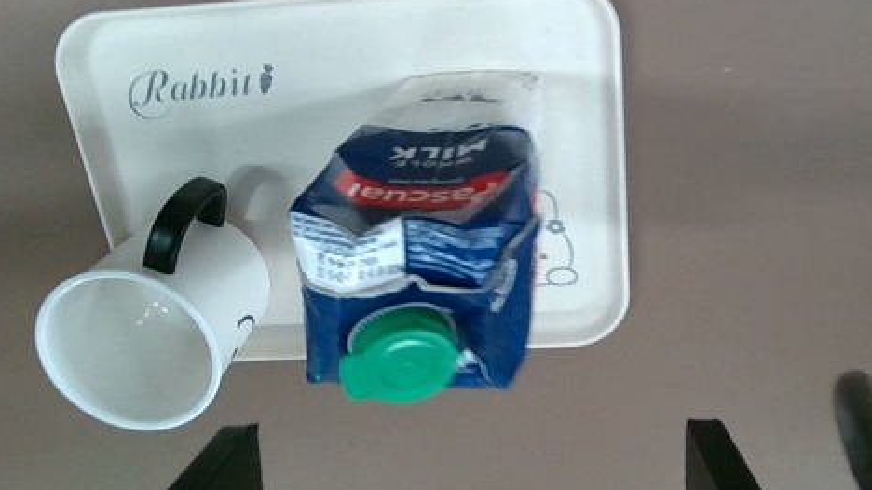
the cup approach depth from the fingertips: 0.238 m
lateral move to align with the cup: 0.202 m left
